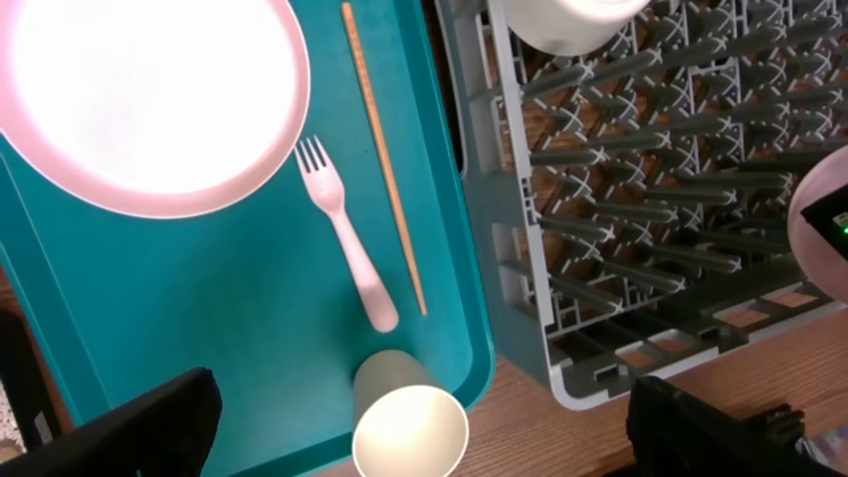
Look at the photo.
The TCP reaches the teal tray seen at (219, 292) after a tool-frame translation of 14.9 centimeters to the left, 9.9 centimeters down and 19.0 centimeters forward.
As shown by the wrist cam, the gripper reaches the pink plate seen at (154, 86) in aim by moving up.
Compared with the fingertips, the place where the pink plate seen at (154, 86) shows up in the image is higher.
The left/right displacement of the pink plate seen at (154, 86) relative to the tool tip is 17.6 centimeters to the left.
